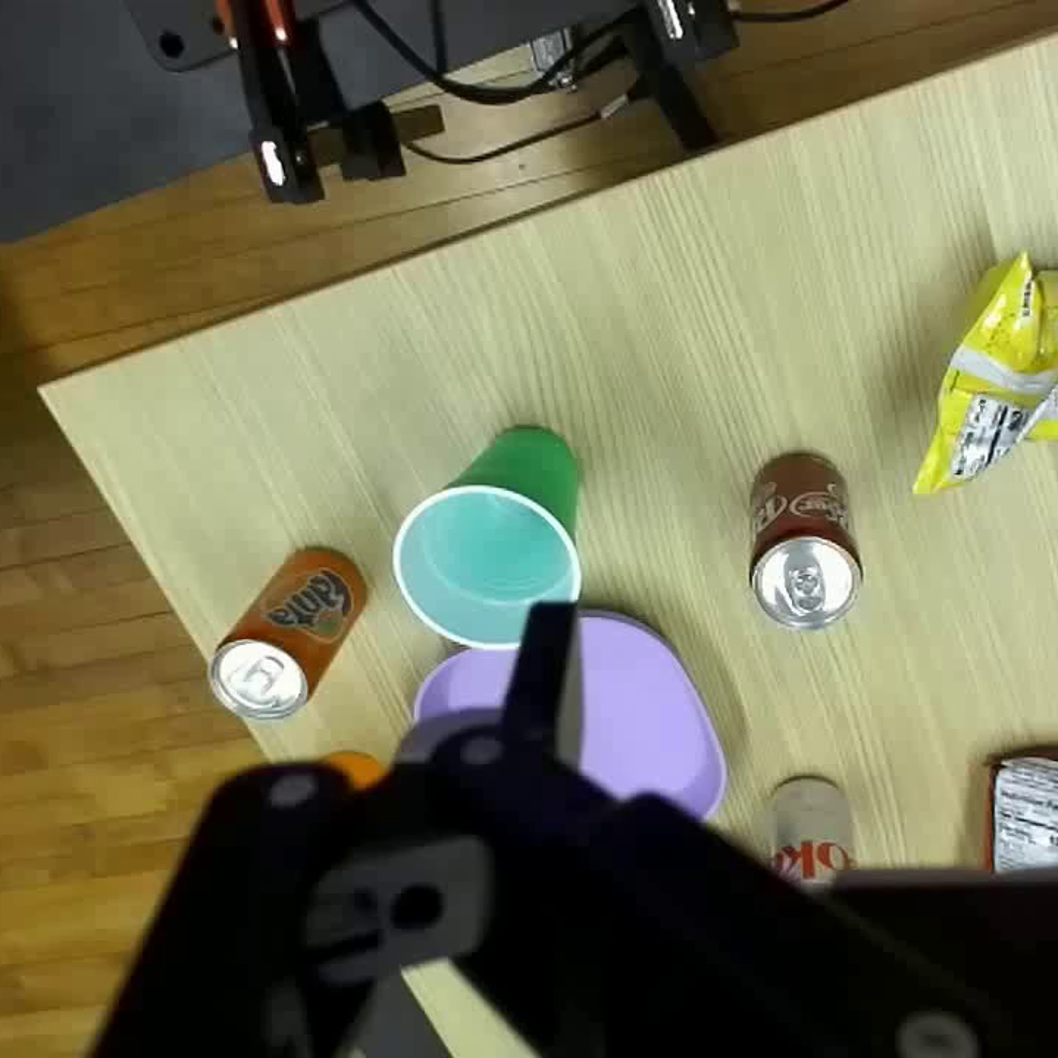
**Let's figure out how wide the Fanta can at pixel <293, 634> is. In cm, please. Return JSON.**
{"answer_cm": 5.4}

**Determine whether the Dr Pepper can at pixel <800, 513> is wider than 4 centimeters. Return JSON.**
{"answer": true}

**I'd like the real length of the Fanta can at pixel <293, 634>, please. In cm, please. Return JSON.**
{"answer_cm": 11.4}

